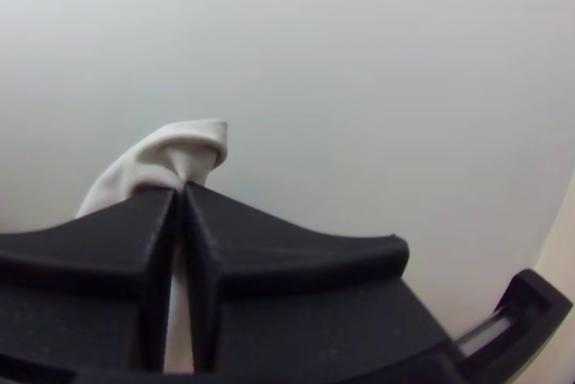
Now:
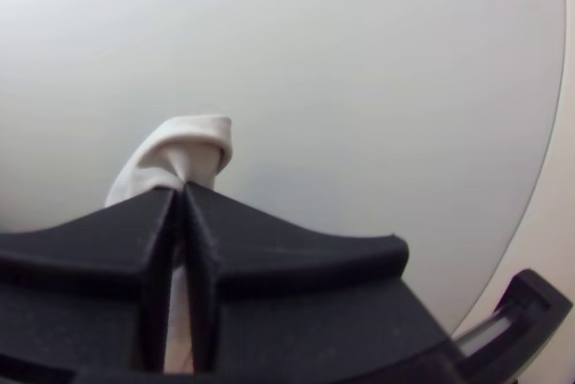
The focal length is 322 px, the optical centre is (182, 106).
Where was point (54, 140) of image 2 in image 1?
[30, 135]
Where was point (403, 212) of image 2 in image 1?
[428, 246]
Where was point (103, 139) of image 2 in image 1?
[88, 139]
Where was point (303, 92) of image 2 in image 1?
[340, 102]
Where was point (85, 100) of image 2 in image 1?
[71, 90]
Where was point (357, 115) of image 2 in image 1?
[397, 135]
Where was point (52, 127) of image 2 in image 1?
[29, 119]
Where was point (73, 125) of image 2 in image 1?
[53, 119]
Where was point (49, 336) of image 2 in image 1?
on the gripper
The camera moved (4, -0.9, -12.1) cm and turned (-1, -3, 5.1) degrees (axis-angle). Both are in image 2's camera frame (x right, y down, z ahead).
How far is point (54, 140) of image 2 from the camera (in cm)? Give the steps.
Match in image 1: (30, 135)
Lens distortion: too large to triangulate
Depth by eye ≈ 78.6 cm
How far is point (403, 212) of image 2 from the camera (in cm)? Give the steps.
Match in image 1: (428, 246)
Lens distortion: too large to triangulate
Depth by eye ≈ 51.9 cm
